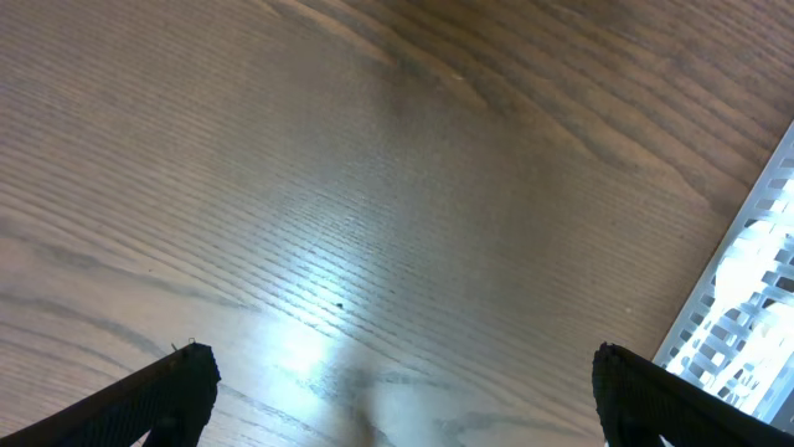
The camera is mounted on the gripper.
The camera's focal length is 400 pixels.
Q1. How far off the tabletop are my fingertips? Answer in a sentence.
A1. The tips are 170 mm up.

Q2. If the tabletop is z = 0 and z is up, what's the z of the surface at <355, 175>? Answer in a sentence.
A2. Its height is 0 mm.

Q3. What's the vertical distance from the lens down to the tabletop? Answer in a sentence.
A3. It's 256 mm up.

